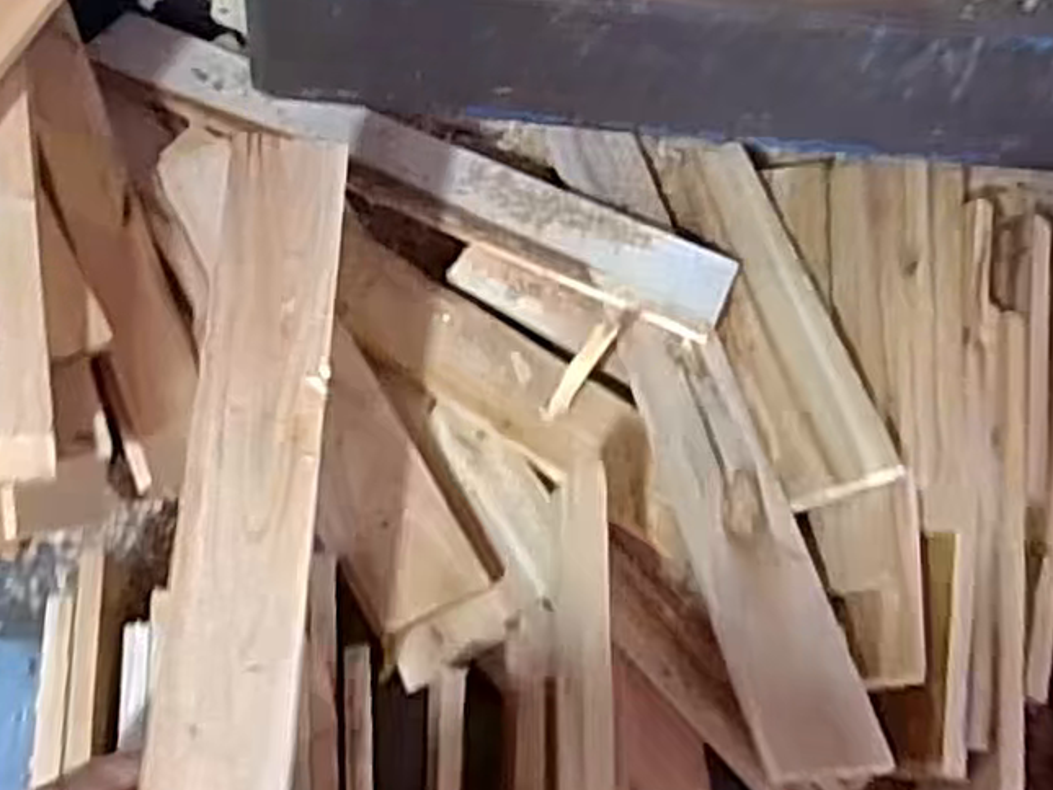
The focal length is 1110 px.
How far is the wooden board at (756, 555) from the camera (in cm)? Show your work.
Edges: (651, 325), (838, 788)
Physical span ≈ 29.5 cm
Span in the image = sqrt((838 - 651)^2 + (788 - 325)^2) = 499 px
Distance = focal length * physical span / span in the image = 1110 * 29.5 / 499 = 65.6 cm
